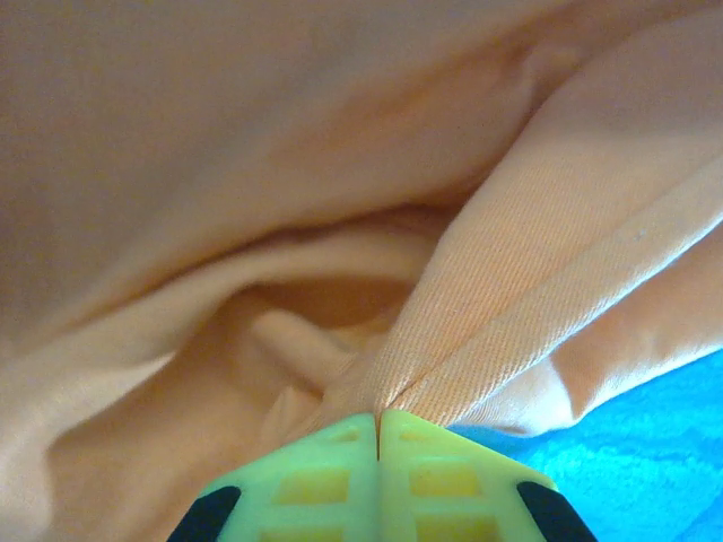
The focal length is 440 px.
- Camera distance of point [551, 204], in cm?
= 13.9
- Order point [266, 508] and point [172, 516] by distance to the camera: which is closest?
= point [266, 508]
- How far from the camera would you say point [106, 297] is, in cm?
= 19.1
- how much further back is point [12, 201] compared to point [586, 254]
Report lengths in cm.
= 6.9
